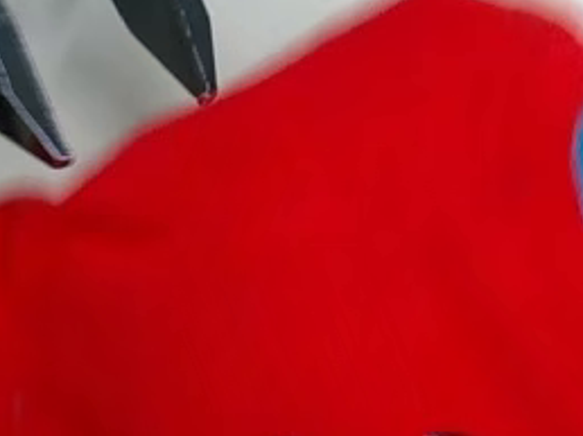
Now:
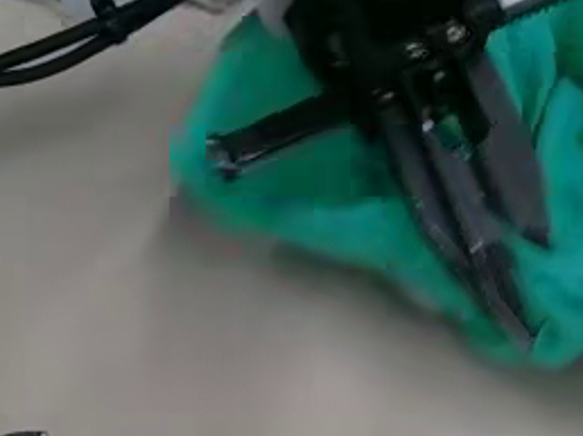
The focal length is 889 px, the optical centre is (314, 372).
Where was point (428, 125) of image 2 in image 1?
moved
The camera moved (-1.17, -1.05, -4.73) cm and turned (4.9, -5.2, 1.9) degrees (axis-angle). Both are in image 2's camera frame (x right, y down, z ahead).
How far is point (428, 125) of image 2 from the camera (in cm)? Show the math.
Match in image 1: it moved, so can't triangulate
Depth ≈ 22.4 cm
